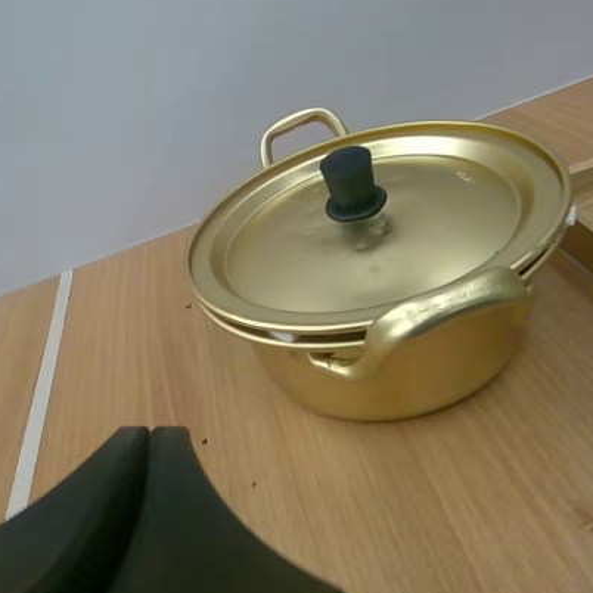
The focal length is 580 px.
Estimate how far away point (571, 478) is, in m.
0.210
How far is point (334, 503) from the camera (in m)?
0.236
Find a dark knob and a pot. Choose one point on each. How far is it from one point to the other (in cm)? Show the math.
Dark knob: at (359, 198), depth ≈ 25.3 cm
Pot: at (375, 257), depth ≈ 23.4 cm
Gap across the image ≈ 2.8 cm
Depth gap = 25.3 − 23.4 = 1.9 cm
Distance = √(gap across the image² + depth gap²) = √(2.8² + 1.9²) = 3.4 cm
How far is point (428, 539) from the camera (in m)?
0.211
